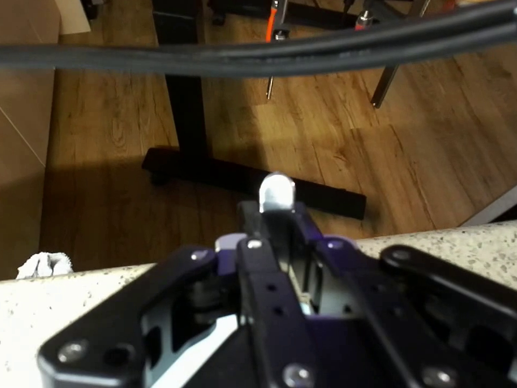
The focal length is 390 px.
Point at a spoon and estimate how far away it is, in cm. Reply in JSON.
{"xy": [277, 192], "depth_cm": 16.3}
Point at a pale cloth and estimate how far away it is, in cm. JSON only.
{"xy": [45, 265], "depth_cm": 34.6}
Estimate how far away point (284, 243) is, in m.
0.16
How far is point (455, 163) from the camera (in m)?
1.23
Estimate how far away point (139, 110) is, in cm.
139.8
